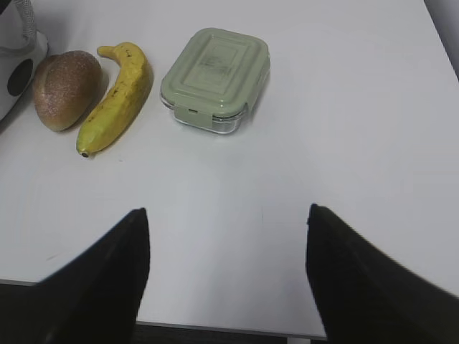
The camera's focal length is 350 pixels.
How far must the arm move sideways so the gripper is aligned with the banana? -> Best guess: 124 millimetres left.
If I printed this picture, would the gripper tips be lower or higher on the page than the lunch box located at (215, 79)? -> In the picture, the gripper tips appear lower than the lunch box located at (215, 79).
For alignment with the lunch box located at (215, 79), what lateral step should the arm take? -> Probably 8 millimetres left.
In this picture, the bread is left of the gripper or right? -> It's left for the bread.
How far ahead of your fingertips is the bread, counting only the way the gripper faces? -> The bread: 303 millimetres.
